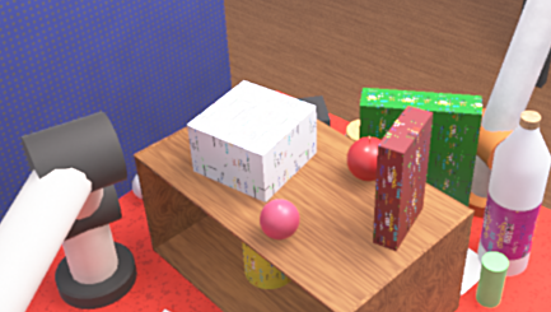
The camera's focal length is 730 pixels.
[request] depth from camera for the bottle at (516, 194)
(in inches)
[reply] 44.9 in
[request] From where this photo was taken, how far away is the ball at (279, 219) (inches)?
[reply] 39.8 in
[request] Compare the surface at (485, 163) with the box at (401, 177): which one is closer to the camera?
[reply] the box at (401, 177)
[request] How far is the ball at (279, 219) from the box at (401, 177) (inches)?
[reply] 7.2 in
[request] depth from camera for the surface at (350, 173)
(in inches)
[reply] 45.3 in
